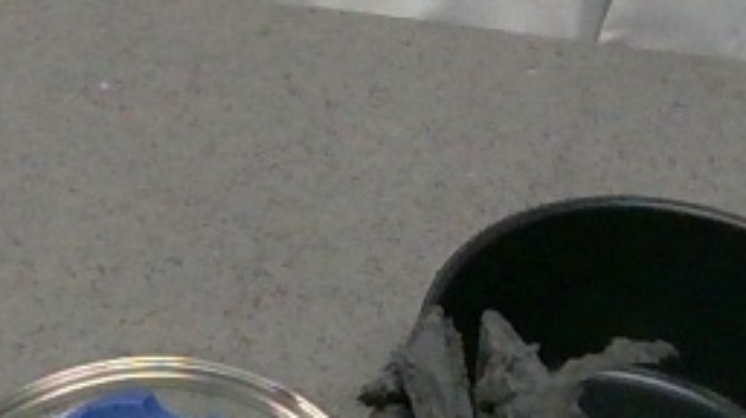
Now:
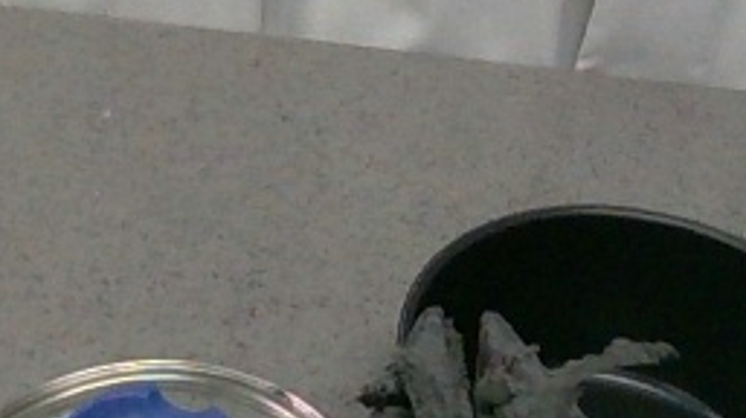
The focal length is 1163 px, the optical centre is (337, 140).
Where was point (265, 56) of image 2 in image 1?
[272, 25]
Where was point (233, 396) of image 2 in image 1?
[235, 396]
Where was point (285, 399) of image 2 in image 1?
[290, 400]
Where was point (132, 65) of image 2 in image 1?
[131, 34]
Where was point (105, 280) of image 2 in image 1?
[101, 266]
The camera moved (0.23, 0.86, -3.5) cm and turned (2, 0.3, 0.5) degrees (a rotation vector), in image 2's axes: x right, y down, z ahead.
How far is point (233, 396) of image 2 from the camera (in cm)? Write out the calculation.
Match in image 1: (235, 396)
Lens distortion: small
Corrected for the turn = (235, 396) rotated by (-2, -0.3, -0.5) degrees = (230, 440)
Shift in y = 440 - 396 = 44 px
Pixels from centre = 440 - 140 = 300 px
Depth = (focal length * move down - pixels from centre * move ahead) / shift = (1163 * 0.86 - 300 * (-3.5)) / 44 = (1000.18 - (-1050)) / 44 = 2050.18 / 44 = 46.6 cm
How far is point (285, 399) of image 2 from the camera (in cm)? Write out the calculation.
Match in image 1: (290, 400)
Lens distortion: small
Corrected for the turn = (290, 400) rotated by (-2, -0.3, -0.5) degrees = (286, 443)
Shift in y = 443 - 399 = 44 px
Pixels from centre = 443 - 140 = 303 px
Depth = (focal length * move down - pixels from centre * move ahead) / shift = (1163 * 0.86 - 303 * (-3.5)) / 44 = (1000.18 - (-1060.5)) / 44 = 2060.68 / 44 = 46.8 cm
